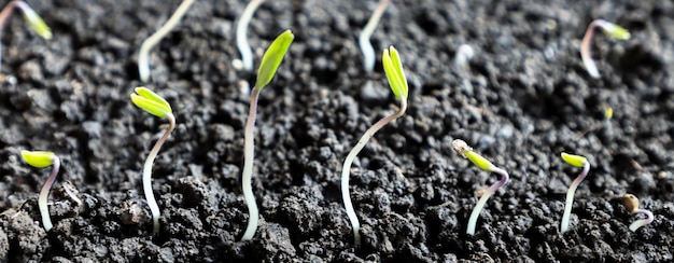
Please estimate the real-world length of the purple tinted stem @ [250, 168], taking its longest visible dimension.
About 1.5 inches.
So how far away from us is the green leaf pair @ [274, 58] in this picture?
About 9.8 inches.
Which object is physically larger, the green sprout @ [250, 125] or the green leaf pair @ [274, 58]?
The green sprout.
